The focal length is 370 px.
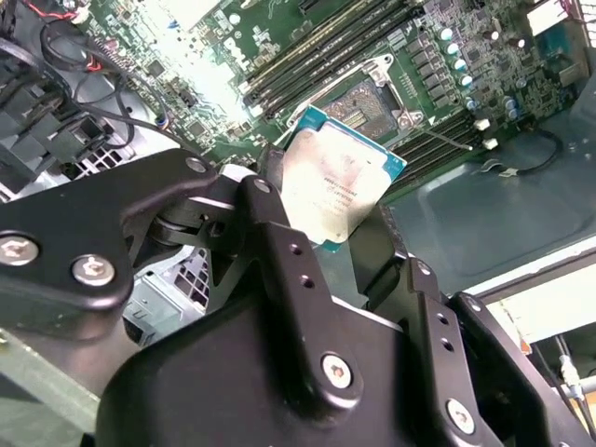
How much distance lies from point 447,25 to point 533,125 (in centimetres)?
11.5

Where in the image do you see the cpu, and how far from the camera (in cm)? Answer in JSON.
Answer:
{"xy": [340, 178], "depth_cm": 14.8}

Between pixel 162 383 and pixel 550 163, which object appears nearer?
pixel 162 383

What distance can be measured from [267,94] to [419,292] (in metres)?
0.25

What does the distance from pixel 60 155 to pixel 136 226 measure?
0.23m

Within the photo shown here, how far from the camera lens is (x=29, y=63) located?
0.23 meters

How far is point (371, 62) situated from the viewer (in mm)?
295

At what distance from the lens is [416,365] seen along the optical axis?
8.3 cm

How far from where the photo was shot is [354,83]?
1.001 ft

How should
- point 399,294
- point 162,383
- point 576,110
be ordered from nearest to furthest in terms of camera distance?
1. point 162,383
2. point 399,294
3. point 576,110

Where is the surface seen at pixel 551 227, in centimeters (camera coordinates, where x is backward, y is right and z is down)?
(-22.9, 16.0, 0.4)

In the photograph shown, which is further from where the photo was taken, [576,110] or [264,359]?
[576,110]

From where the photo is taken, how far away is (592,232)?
20.4 centimetres

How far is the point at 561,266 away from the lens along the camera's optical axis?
0.697 ft

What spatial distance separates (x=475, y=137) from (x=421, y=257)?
0.402ft

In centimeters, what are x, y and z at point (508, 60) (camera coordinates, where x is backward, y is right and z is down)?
(-29.1, 16.9, -12.7)

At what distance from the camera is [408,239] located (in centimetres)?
31.2

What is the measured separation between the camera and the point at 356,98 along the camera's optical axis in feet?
1.02
